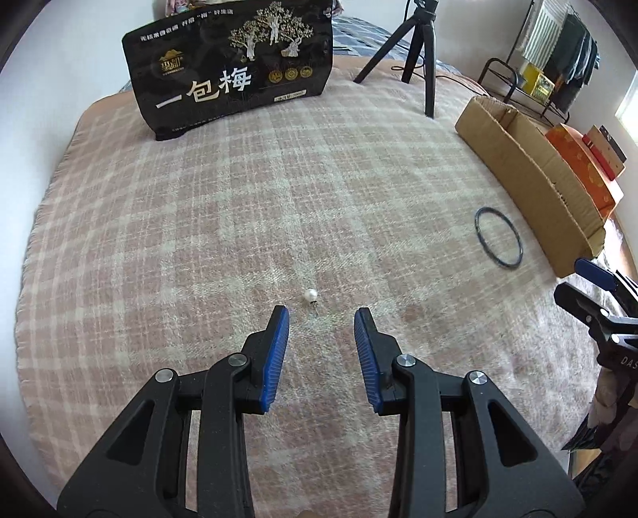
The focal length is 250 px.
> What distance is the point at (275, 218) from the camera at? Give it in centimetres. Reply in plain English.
About 18.4 centimeters from the camera.
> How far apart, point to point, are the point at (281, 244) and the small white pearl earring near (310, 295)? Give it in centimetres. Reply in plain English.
About 4.3 centimeters apart.
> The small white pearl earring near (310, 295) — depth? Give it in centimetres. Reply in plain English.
Maybe 15.7 centimeters.
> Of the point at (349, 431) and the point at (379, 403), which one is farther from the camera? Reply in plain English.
Farther: the point at (349, 431)
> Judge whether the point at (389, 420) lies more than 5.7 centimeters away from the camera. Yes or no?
yes
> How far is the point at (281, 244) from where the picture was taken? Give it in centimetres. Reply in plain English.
I'd estimate 17.4 centimeters.
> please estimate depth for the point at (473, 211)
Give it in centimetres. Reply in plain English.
Around 21.4 centimeters.
